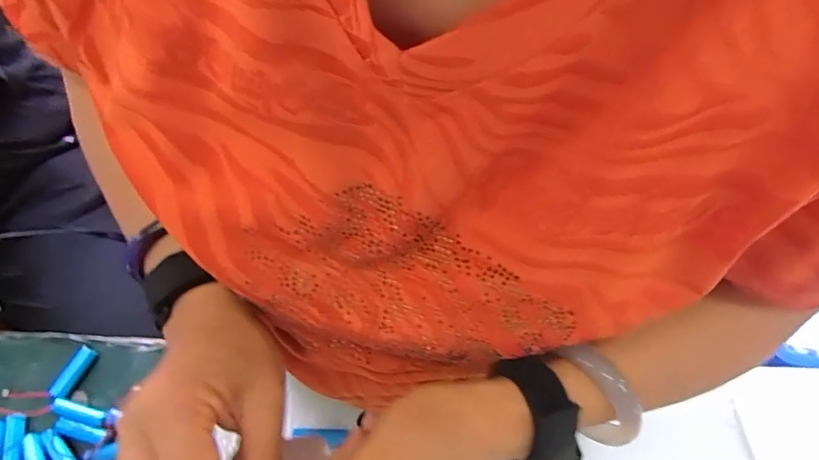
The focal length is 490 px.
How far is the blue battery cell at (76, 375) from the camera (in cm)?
46.9
